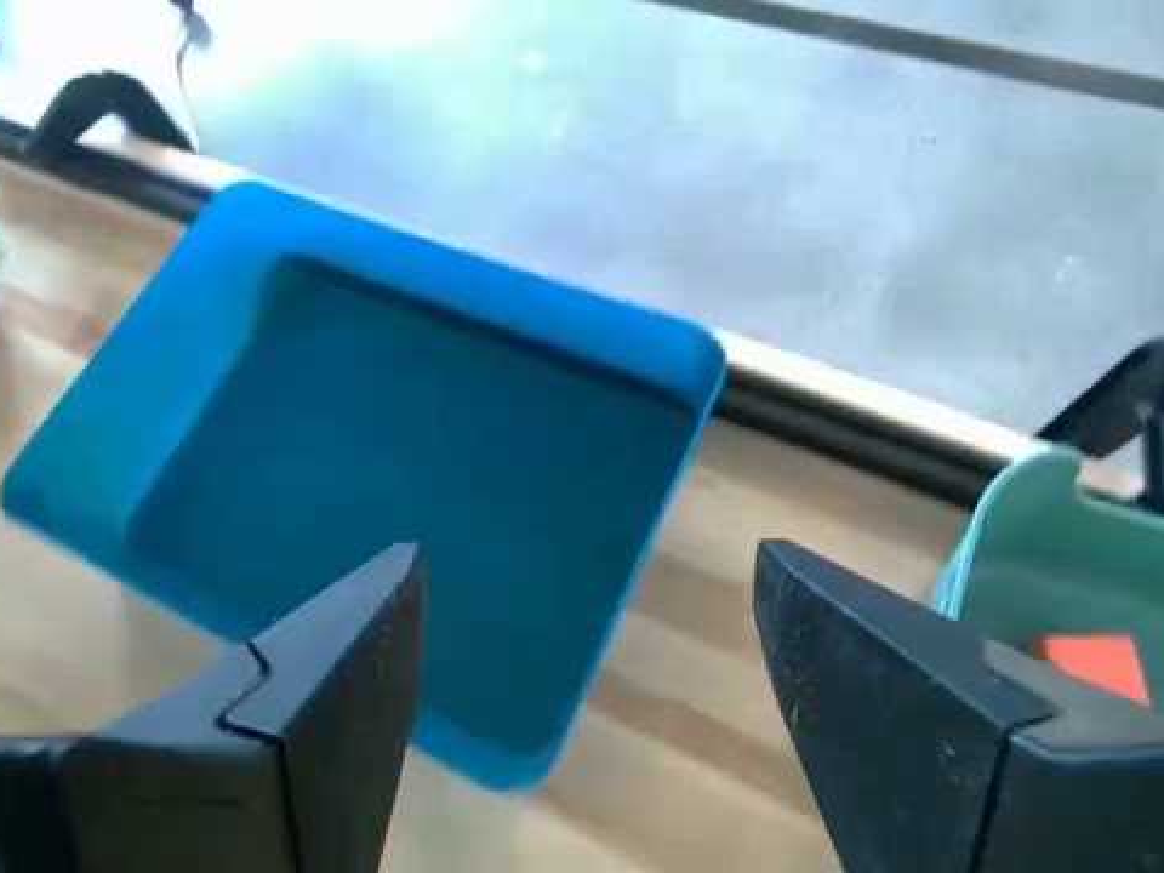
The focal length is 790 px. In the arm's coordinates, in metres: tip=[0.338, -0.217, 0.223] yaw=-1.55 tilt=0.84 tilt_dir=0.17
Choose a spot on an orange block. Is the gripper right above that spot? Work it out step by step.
Orange block: at (1094, 655)
Where the gripper would land: (647, 742)
Gap right in the picture ≈ 0.159 m
Gap up in the picture ≈ 0.023 m
Picture right, in the arm's axes = (cos(yaw), sin(yaw)) = (cos(-1.55), sin(-1.55)) = (0.021, -1.000)
Picture up, in the arm's axes = (-sin(yaw), cos(yaw)) = (1.000, 0.021)
Move = gap right × picture right + gap up × picture up = 0.159 × (0.021, -1.000) + 0.023 × (1.000, 0.021) = (0.026, -0.159) m
Goal = tip + move = (0.338, -0.217) + (0.026, -0.159) = (0.364, -0.376) m
Length of the move = √(0.026² + (-0.159)²) = 0.161 m
Lined up (within 0.02 m)? 0.161 ≥ 0.02, so no
